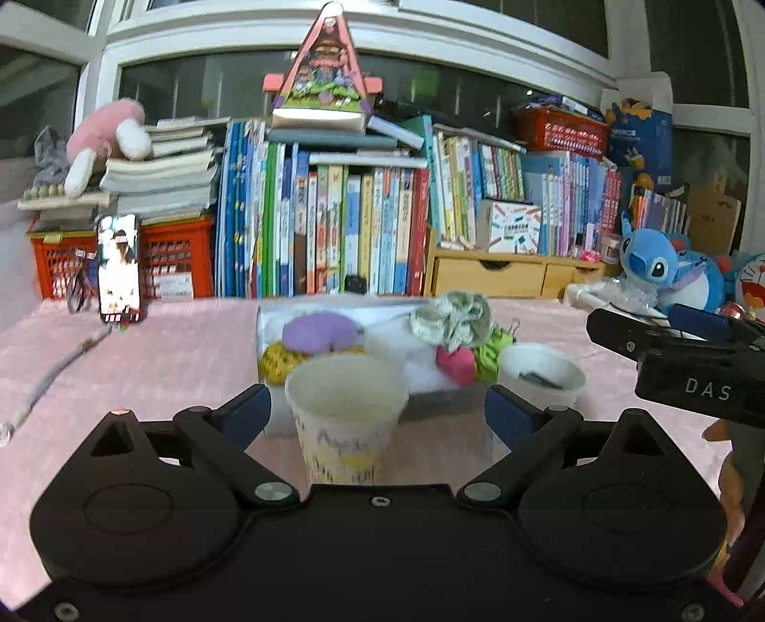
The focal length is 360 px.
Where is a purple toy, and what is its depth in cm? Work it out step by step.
Position in the image: (314, 333)
Endpoints: (282, 337), (356, 328)
Size in pixels = sqrt((356 - 282)^2 + (337 - 328)^2) = 75 px
Real size: about 7.5 cm
Distance from the camera = focal length * real size / size in pixels = 360 * 7.5 / 75 = 36.0 cm
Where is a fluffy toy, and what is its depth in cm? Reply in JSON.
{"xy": [113, 130], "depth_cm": 40.2}
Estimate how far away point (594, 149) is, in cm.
65.3
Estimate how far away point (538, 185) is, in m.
0.65
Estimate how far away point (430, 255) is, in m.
0.62
